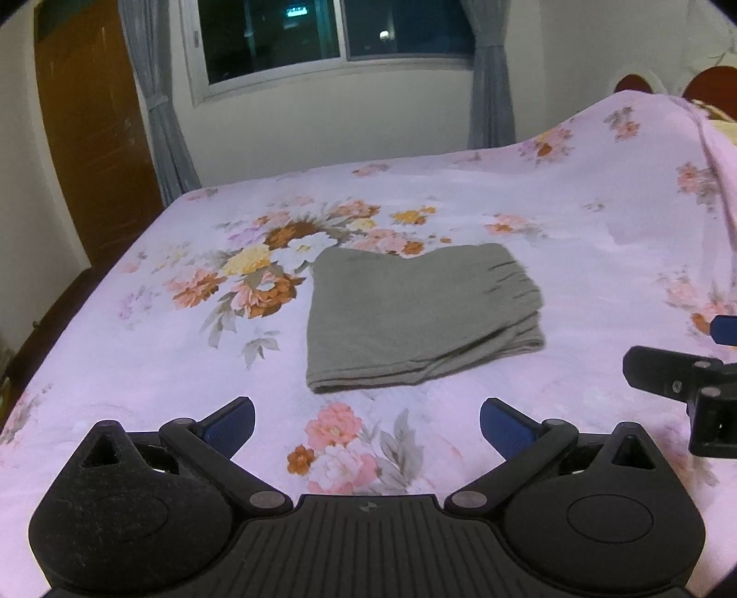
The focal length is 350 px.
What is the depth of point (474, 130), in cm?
178.0
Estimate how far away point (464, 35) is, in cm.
147.2
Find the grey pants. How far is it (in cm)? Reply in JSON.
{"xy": [414, 317], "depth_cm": 42.8}
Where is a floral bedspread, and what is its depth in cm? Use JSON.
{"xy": [137, 368], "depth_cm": 44.5}
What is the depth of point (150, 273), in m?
0.685
